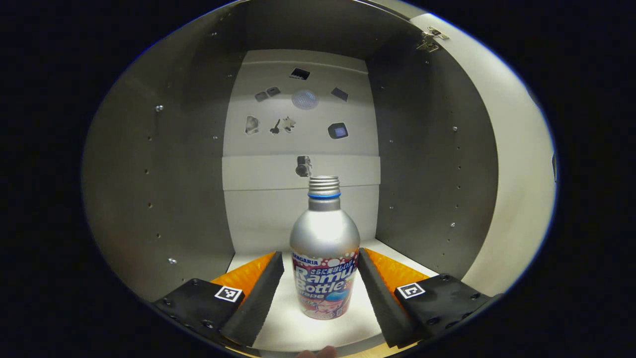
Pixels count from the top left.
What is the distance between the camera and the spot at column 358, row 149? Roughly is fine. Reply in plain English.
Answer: Judging by eye, the spot at column 358, row 149 is 37 cm from the camera.
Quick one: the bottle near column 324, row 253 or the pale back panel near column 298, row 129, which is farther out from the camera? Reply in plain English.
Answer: In this photo, of the pale back panel near column 298, row 129 and the bottle near column 324, row 253, the more distant one is the pale back panel.
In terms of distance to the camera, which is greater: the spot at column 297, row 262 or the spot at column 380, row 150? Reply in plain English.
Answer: Of the two, the spot at column 297, row 262 and the spot at column 380, row 150, the farther is the spot at column 380, row 150.
